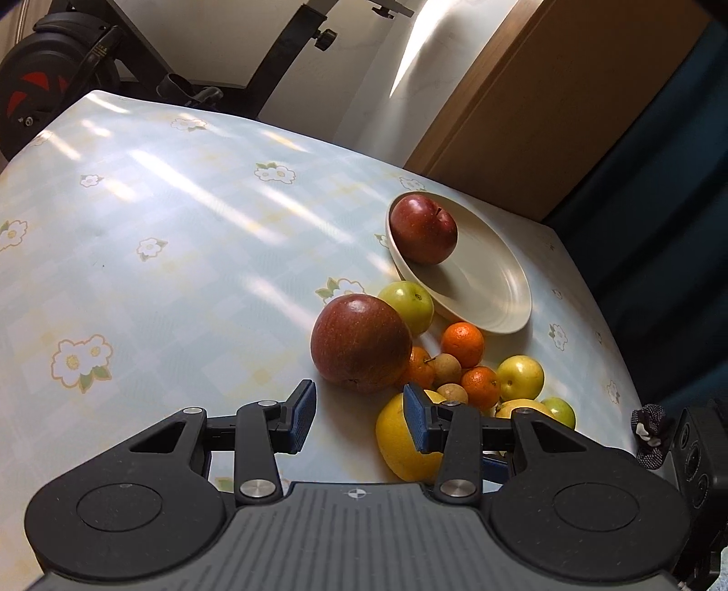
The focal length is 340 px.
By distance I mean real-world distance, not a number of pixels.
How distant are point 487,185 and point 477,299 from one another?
0.300m

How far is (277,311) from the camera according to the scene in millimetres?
237

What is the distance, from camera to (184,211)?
249 mm

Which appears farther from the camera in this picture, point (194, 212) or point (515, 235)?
point (515, 235)

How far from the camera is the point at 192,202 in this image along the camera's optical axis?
0.259 metres

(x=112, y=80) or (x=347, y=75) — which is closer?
(x=112, y=80)

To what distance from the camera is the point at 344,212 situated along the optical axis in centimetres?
33.6

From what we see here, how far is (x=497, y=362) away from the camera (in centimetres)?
30.6

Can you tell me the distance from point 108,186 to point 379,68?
825mm

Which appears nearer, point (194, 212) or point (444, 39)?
point (194, 212)

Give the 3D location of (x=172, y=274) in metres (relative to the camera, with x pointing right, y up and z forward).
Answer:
(-0.132, 0.022, 0.215)

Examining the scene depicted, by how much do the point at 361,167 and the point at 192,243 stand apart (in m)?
0.254

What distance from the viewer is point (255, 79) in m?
0.590

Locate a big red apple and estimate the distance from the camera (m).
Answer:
(359,343), 0.186 m

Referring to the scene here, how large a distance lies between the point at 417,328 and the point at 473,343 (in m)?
0.052

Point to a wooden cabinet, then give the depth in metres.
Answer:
(546, 91), 0.378 metres

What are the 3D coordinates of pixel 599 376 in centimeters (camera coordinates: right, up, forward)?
(34.2, -10.1, 38.5)

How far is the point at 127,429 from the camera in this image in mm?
148

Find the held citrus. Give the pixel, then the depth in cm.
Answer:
(396, 436), 18.6 cm

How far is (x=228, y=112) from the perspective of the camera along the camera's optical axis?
647 mm
